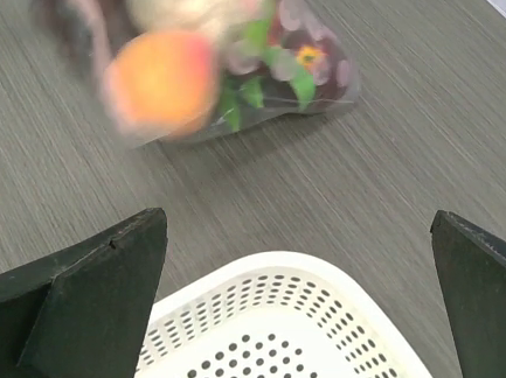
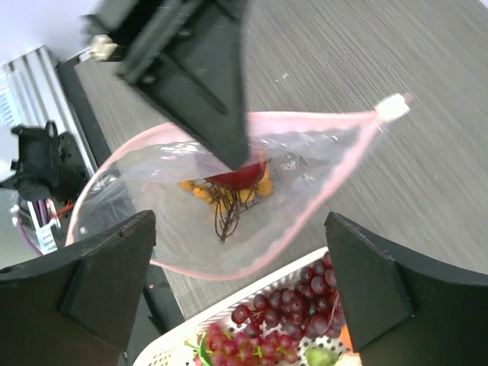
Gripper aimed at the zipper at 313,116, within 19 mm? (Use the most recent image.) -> No
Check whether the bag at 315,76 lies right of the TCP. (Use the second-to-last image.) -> Yes
